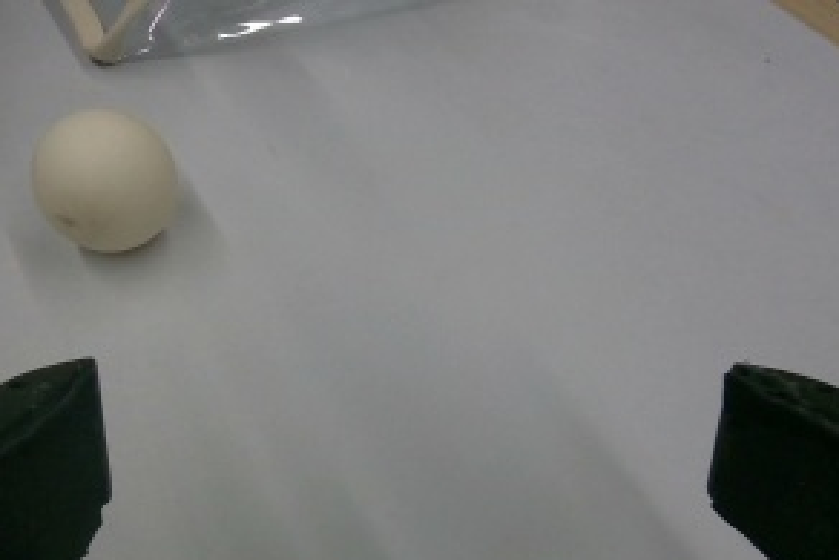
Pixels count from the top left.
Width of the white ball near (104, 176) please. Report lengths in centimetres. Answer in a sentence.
Width-wise, the white ball near (104, 176) comes in at 3.7 cm.
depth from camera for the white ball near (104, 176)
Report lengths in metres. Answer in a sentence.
The estimated depth of the white ball near (104, 176) from the camera is 0.164 m.
